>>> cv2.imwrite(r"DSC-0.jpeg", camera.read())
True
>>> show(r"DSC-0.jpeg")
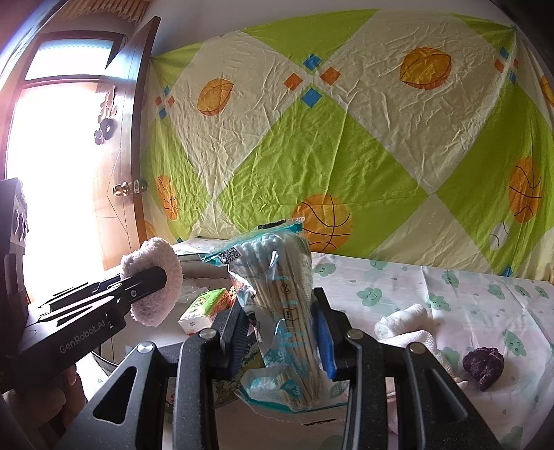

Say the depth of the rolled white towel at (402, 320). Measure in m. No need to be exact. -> ~0.21 m.
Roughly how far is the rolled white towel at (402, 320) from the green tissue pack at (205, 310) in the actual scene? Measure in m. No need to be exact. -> ~0.24 m.
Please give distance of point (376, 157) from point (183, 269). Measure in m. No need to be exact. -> ~0.43 m.
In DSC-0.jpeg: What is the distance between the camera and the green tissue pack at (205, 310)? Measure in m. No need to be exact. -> ~0.23 m.
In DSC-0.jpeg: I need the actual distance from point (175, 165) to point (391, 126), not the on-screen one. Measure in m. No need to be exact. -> ~0.64 m.
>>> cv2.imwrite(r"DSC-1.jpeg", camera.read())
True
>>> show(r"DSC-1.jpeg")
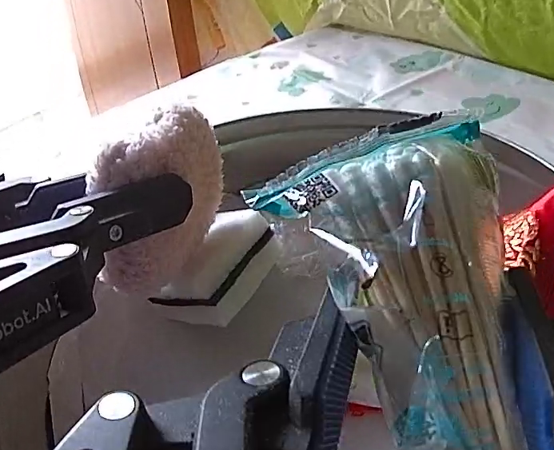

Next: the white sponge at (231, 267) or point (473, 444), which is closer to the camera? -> Point (473, 444).
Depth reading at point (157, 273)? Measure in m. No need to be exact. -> ~0.19 m.
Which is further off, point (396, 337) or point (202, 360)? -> Point (202, 360).
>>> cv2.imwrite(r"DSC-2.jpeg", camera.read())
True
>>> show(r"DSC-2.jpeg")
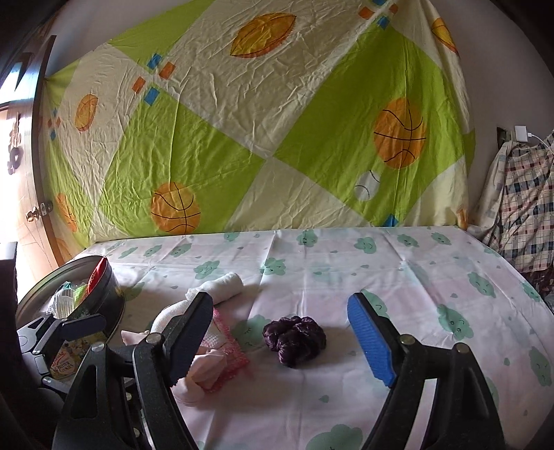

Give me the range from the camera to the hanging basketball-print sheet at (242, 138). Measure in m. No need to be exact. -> ~0.39 m.
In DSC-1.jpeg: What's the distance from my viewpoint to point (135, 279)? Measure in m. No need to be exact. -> ~0.19 m.
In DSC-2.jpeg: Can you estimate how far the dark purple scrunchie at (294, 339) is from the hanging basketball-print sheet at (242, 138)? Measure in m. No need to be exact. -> ~0.37 m.
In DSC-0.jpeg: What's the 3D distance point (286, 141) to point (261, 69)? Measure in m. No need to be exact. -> ~0.23 m.
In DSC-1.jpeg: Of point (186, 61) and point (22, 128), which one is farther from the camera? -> Point (22, 128).
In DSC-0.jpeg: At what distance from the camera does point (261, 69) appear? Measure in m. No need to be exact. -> ~0.42 m.
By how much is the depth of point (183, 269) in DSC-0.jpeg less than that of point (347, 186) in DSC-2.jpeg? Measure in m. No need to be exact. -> 0.08 m.
